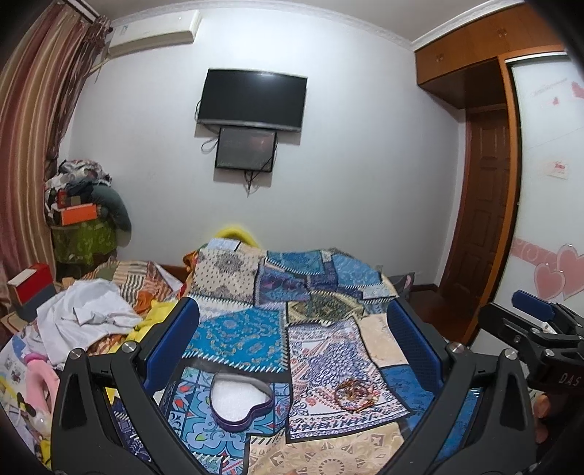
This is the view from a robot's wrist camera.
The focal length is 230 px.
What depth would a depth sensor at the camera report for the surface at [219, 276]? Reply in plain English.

Depth: 28.3 inches.

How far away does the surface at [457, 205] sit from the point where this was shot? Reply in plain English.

I'd say 71.6 inches.

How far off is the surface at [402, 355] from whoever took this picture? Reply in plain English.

It's about 14.9 inches away.

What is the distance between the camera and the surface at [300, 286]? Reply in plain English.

Roughly 32.9 inches from the viewpoint.

